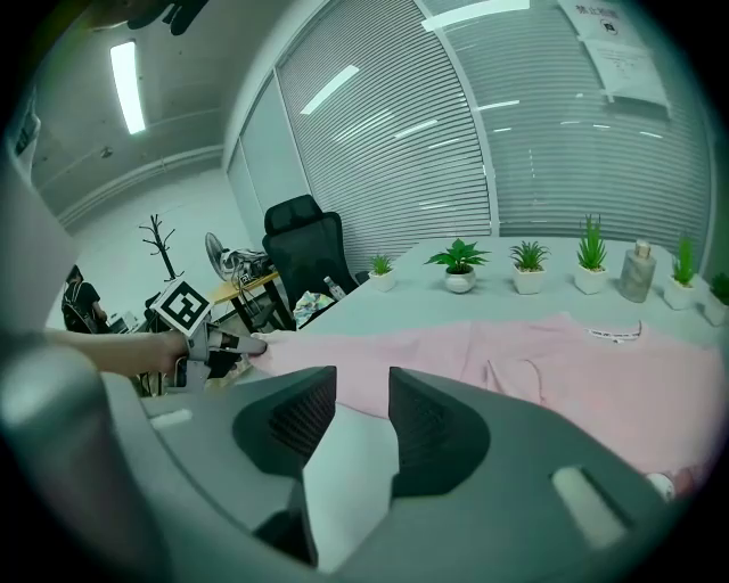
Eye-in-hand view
From the look of it, the spot at (419, 343) is 234 millimetres from the camera.
The Euclidean distance from the spot at (358, 174) to the spot at (427, 326) measures 906 millimetres.
Out of the spot at (493, 171) and the spot at (292, 349), the one further from the camera is the spot at (493, 171).
